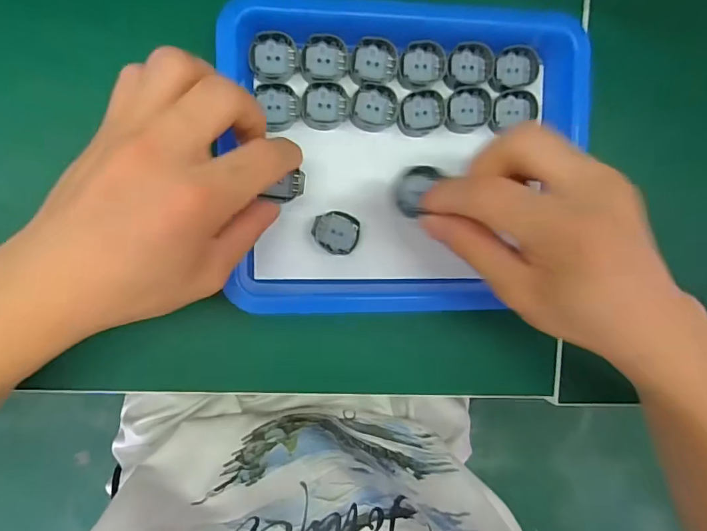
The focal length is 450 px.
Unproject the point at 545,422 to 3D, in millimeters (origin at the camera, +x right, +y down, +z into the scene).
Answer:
(448, 369, 1086)

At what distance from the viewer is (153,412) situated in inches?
13.92

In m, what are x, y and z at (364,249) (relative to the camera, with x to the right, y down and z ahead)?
(0.006, -0.010, 0.277)

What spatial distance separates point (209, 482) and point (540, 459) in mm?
1003

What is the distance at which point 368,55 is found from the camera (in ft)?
0.88

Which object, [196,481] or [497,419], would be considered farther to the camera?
[497,419]

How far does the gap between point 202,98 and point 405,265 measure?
150mm

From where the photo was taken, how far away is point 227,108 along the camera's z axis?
0.605 feet

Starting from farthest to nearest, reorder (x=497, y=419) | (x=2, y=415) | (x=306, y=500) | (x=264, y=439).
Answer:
(x=497, y=419)
(x=2, y=415)
(x=264, y=439)
(x=306, y=500)

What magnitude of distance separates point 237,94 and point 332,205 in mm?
97

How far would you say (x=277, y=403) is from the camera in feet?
1.17

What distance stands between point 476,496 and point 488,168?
245 millimetres

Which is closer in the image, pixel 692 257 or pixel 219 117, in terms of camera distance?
pixel 219 117

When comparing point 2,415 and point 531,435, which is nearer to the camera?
point 2,415

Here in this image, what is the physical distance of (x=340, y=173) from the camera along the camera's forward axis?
275mm

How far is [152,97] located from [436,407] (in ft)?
1.09

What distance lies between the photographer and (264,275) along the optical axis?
0.27 m

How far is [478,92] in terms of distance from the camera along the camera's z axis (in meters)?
0.28

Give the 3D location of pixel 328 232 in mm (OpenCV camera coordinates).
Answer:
(-16, -20, 271)

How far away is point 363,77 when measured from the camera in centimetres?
26.9

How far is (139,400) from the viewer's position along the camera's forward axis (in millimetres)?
364

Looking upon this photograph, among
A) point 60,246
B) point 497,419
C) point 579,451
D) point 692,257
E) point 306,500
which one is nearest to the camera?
point 60,246

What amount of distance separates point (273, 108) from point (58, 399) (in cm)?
98.7
